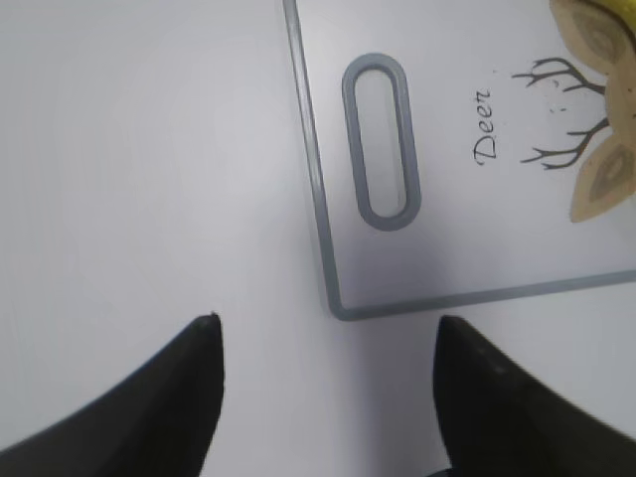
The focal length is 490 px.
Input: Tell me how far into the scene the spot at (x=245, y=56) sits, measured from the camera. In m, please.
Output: ~0.307m.
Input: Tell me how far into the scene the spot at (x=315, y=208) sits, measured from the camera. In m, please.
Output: ~0.317m.
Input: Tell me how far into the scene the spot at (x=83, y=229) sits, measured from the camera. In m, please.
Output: ~0.325m.
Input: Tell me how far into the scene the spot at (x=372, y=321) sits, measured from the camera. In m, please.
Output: ~0.327m.
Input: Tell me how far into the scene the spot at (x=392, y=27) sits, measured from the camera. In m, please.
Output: ~0.299m.
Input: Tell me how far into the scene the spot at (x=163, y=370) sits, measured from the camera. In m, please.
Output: ~0.091m.
